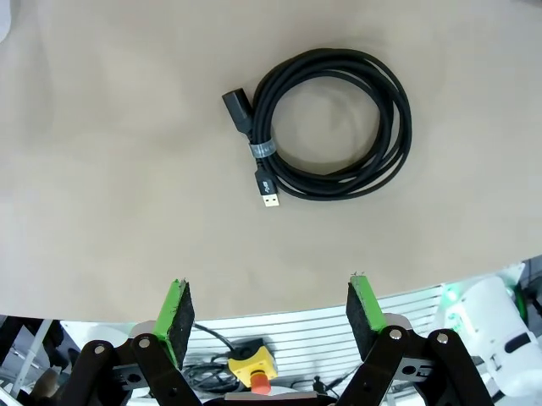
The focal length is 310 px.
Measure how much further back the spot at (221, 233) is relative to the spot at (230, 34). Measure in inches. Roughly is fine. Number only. 3
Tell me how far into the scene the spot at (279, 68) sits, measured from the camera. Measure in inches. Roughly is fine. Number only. 8
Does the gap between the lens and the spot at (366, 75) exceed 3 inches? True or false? True.
